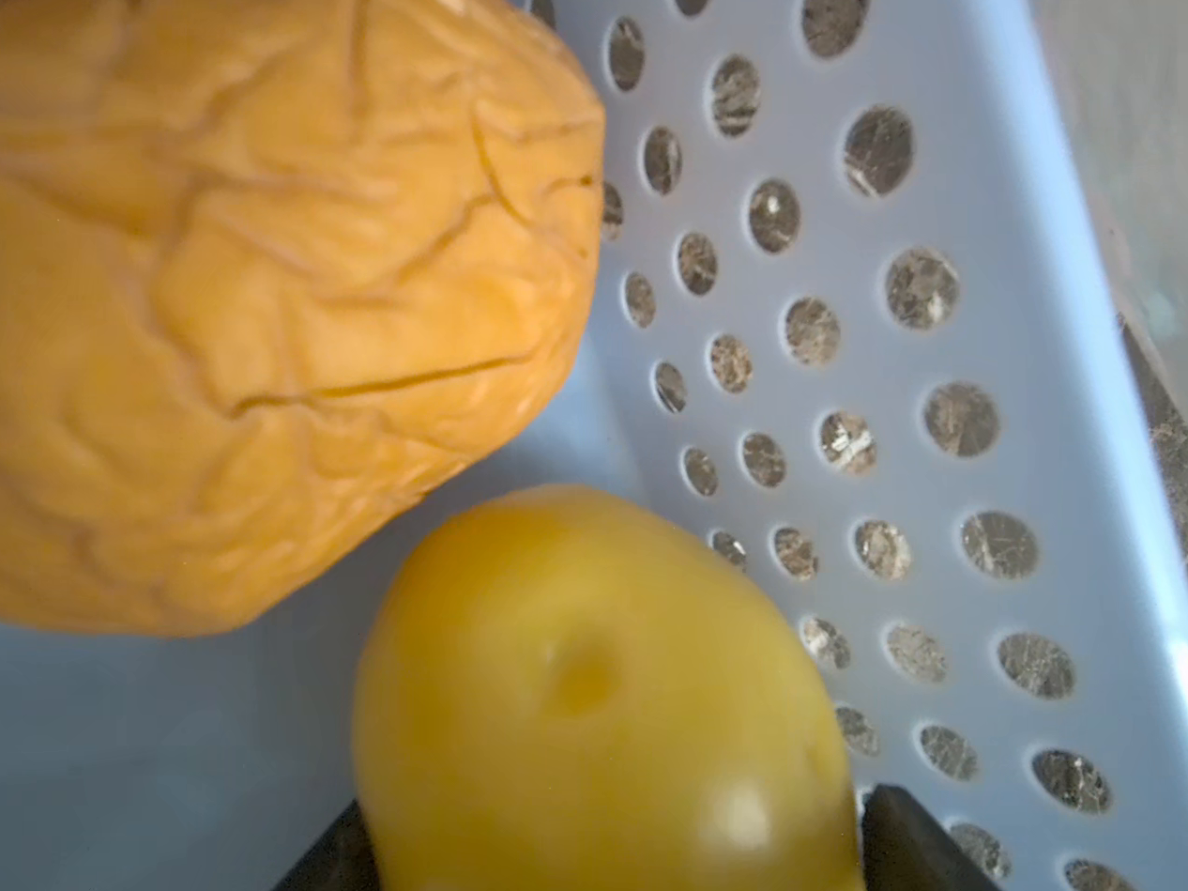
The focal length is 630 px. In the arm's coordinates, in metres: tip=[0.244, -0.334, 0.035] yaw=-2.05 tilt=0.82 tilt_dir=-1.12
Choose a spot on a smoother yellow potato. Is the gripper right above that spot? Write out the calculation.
Smoother yellow potato: pixel (602, 770)
Spot straight below the gripper: (630, 822)
Gap right in the picture ~ -0.019 m
Gap up in the picture ~ 0.016 m
Picture right, in the arm's axes = (cos(yaw), sin(yaw)) = (cos(-2.05), sin(-2.05)) = (-0.461, -0.887)
Picture up, in the arm's axes = (-sin(yaw), cos(yaw)) = (0.887, -0.461)
Move = gap right * picture right + gap up * picture up = -0.019 * (-0.461, -0.887) + 0.016 * (0.887, -0.461) = (0.023, 0.009) m
Goal = tip + move = (0.244, -0.334) + (0.023, 0.009) = (0.267, -0.325) m
Length of the move = sqrt(0.023**2 + 0.009**2) = 0.025 m
Lined up (within 0.02 m)? 0.025 >= 0.02, so no
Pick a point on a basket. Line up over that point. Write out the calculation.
Basket: pixel (21, 809)
Spot straight below the gripper: (630, 822)
Gap right in the picture ~ -0.073 m
Gap up in the picture ~ 0.009 m
Picture right, in the arm's axes = (cos(yaw), sin(yaw)) = (cos(-2.05), sin(-2.05)) = (-0.461, -0.887)
Picture up, in the arm's axes = (-sin(yaw), cos(yaw)) = (0.887, -0.461)
Move = gap right * picture right + gap up * picture up = -0.073 * (-0.461, -0.887) + 0.009 * (0.887, -0.461) = (0.042, 0.061) m
Goal = tip + move = (0.244, -0.334) + (0.042, 0.061) = (0.286, -0.273) m
Length of the move = sqrt(0.042**2 + 0.061**2) = 0.074 m
Lined up to begin with (within 0.02 m)? 0.074 >= 0.02, so no
